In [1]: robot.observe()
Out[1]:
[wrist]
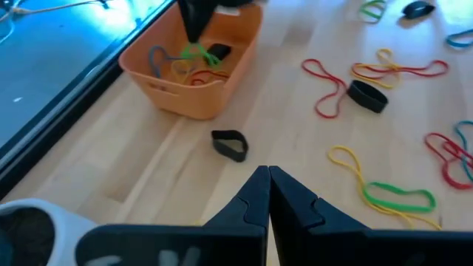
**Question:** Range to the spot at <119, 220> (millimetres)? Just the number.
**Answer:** 264

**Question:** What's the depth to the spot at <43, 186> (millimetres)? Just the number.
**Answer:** 293

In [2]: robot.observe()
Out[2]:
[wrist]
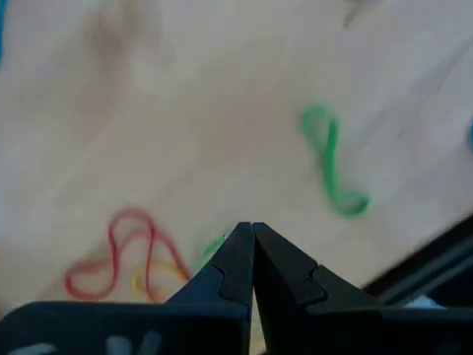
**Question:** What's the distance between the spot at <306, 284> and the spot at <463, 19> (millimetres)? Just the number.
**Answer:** 180

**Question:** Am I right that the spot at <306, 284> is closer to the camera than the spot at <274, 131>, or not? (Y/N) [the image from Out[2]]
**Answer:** Y.

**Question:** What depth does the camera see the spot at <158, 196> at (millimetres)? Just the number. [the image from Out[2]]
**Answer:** 187

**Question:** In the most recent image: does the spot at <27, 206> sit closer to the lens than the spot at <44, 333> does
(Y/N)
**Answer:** N.

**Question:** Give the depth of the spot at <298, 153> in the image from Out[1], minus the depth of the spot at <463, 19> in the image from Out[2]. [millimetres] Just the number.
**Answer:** 129

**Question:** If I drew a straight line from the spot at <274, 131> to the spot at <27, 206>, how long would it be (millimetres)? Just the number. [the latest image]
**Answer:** 153

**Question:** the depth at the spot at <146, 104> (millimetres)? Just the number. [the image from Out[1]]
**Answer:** 365

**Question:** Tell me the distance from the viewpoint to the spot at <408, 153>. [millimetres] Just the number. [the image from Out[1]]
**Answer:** 293

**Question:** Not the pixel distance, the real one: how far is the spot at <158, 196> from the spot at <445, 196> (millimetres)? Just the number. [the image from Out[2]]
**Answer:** 173

